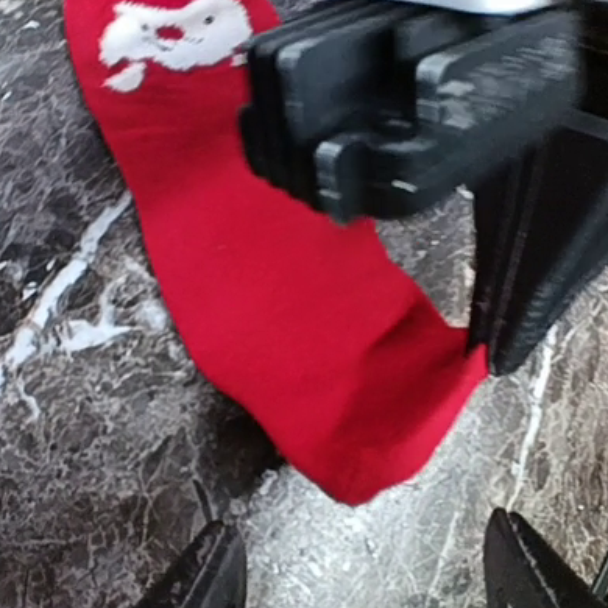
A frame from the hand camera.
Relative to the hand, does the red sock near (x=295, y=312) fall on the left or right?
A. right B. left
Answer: B. left
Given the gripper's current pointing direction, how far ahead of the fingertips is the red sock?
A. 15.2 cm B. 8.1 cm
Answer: B. 8.1 cm
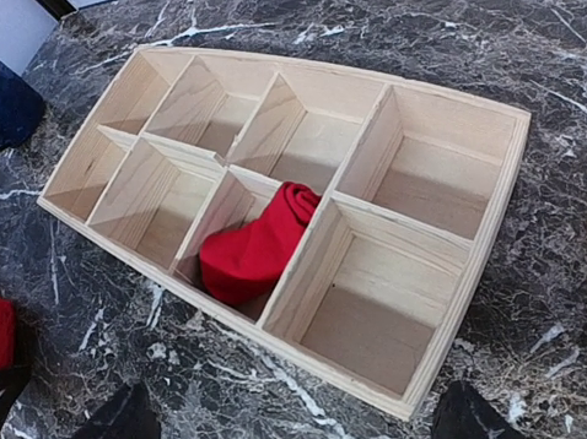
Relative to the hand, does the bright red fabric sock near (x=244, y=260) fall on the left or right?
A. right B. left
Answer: B. left
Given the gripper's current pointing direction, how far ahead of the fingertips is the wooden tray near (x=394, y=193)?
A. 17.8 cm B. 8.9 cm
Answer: A. 17.8 cm
